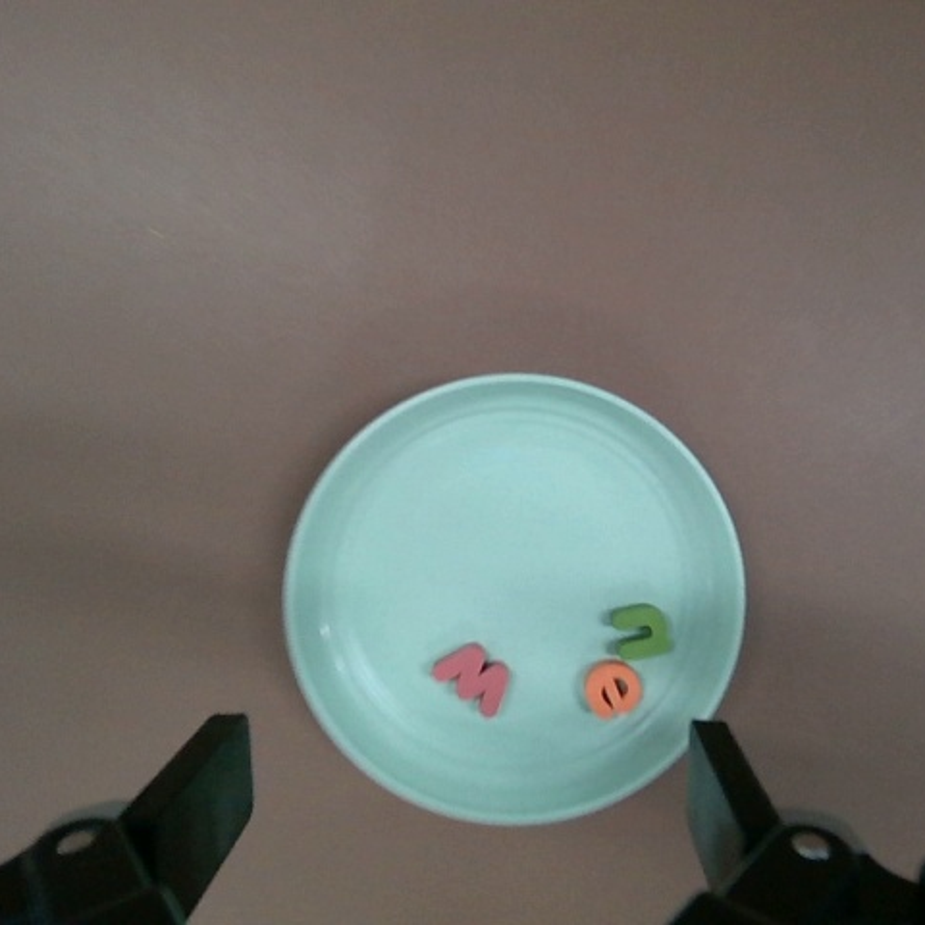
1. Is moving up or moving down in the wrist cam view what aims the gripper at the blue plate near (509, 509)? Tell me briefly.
Looks like up.
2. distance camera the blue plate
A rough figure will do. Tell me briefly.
It's 0.34 metres away.
